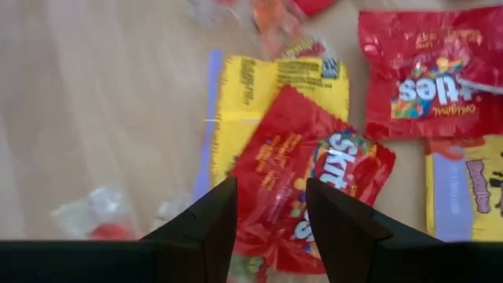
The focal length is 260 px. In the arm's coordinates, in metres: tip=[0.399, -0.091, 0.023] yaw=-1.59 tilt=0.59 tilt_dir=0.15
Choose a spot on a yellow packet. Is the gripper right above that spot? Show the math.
Yellow packet: pixel (464, 160)
Where the gripper would land: (277, 189)
Error right in the image ≈ 0.089 m
Error up in the image ≈ 0.013 m
Image right, in the arm's axes = (cos(yaw), sin(yaw)) = (cos(-1.59), sin(-1.59)) = (-0.019, -1.000)
Image up, in the arm's axes = (-sin(yaw), cos(yaw)) = (1.000, -0.019)
Move = error right × image right + error up × image up = 0.089 × (-0.019, -1.000) + 0.013 × (1.000, -0.019) = (0.011, -0.089) m
Goal = tip + move = (0.399, -0.091) + (0.011, -0.089) = (0.410, -0.180) m
Distance to move = √(0.011² + (-0.089)²) = 0.090 m
Lined up (within 0.02 m)? 0.090 ≥ 0.02, so no
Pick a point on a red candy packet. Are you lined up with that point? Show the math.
Red candy packet: pixel (304, 145)
Where the gripper would land: (277, 189)
Error right in the image ≈ 0.014 m
Error up in the image ≈ 0.020 m
Image right, in the arm's axes = (cos(yaw), sin(yaw)) = (cos(-1.59), sin(-1.59)) = (-0.019, -1.000)
Image up, in the arm's axes = (-sin(yaw), cos(yaw)) = (1.000, -0.019)
Move = error right × image right + error up × image up = 0.014 × (-0.019, -1.000) + 0.020 × (1.000, -0.019) = (0.020, -0.014) m
Goal = tip + move = (0.399, -0.091) + (0.020, -0.014) = (0.419, -0.105) m
Distance to move = √(0.020² + (-0.014)²) = 0.024 m
Lined up (within 0.02 m)? 0.024 ≥ 0.02, so no
